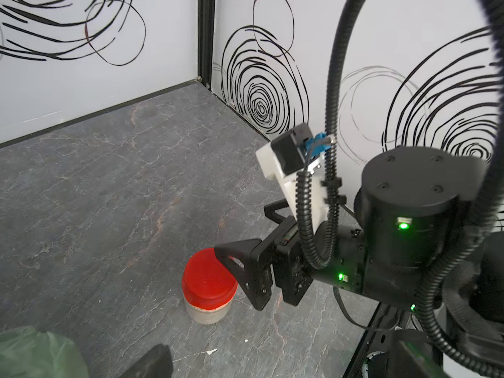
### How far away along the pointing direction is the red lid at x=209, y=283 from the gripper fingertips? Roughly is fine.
167 mm

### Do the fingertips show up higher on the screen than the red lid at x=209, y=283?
no

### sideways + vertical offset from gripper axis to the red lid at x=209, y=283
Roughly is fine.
87 mm left, 116 mm down

